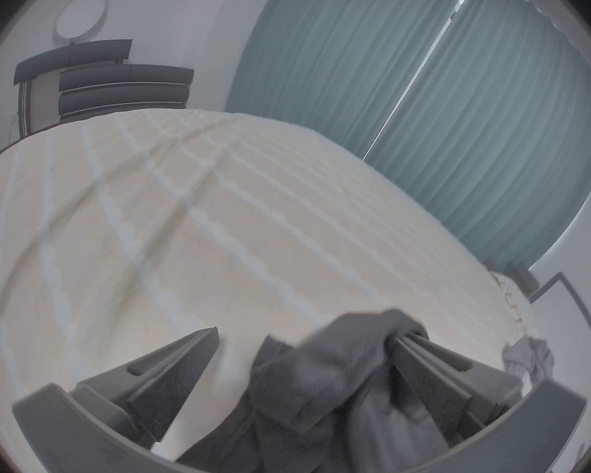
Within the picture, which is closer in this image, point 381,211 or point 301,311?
point 301,311

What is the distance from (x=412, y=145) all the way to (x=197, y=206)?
140.5cm

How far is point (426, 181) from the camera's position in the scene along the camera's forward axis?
3.532 ft

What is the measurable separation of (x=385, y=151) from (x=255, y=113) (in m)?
1.29

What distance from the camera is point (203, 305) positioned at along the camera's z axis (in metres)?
0.12

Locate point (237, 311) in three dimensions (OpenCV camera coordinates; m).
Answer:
(-0.044, 0.056, 0.124)

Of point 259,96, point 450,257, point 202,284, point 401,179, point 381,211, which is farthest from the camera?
point 259,96

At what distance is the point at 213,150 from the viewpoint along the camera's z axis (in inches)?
11.42

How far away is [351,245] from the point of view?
0.25 metres

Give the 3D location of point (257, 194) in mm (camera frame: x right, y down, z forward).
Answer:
(-53, -60, 247)

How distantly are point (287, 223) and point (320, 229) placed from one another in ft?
0.17

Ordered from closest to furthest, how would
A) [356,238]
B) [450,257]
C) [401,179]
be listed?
[356,238]
[450,257]
[401,179]

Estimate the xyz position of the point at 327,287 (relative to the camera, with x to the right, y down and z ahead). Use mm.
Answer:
(33, 52, 178)

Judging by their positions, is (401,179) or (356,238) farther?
(401,179)

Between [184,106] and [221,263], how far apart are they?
2069 mm

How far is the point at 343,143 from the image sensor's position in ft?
4.23

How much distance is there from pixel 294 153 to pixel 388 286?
411mm

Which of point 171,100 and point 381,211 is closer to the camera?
point 381,211

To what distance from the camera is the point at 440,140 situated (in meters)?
0.92

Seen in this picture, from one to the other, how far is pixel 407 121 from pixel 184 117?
52.30 inches

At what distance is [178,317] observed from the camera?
10.2cm

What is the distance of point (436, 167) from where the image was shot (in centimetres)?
100.4

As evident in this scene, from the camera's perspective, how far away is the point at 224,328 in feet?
0.36
